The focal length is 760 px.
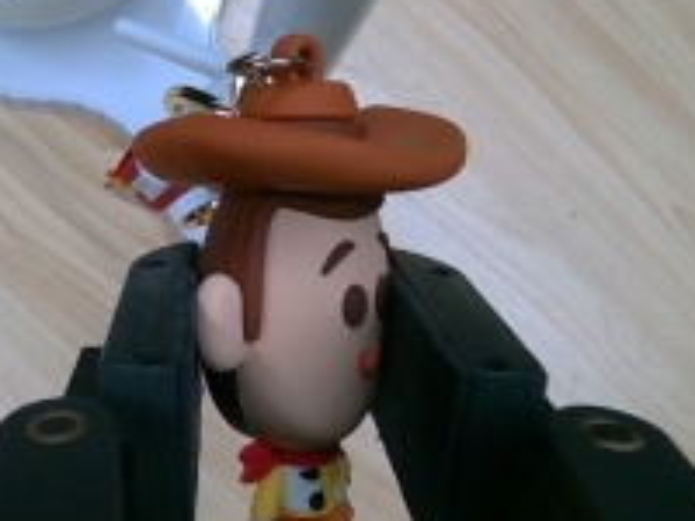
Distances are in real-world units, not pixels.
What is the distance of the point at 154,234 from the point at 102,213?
0.024 m

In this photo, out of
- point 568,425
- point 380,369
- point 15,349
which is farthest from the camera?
point 15,349

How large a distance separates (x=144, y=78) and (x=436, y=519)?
27.3cm

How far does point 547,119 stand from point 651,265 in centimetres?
8.5

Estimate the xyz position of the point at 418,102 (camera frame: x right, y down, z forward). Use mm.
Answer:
(31, -73, 362)

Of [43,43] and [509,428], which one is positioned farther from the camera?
[43,43]

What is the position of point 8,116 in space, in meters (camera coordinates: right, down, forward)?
(-0.148, -0.063, 0.313)

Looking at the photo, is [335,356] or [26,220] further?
[26,220]

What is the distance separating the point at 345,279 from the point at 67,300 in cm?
25.0

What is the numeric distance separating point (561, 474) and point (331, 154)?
0.134ft

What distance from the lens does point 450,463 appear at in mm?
79

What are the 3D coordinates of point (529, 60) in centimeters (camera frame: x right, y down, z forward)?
(8.4, -9.4, 37.9)

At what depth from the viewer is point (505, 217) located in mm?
368

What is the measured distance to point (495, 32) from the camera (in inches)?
14.78

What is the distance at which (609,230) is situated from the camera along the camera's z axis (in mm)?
380

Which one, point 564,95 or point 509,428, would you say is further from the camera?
point 564,95

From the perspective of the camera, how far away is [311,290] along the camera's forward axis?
91 mm

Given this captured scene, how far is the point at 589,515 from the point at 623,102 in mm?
357

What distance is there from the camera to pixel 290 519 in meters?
0.095

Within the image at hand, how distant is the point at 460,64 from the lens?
1.211 ft

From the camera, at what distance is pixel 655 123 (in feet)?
1.288

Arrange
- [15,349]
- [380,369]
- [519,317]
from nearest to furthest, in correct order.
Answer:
[380,369] → [15,349] → [519,317]

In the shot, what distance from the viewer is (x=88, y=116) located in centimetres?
32.1
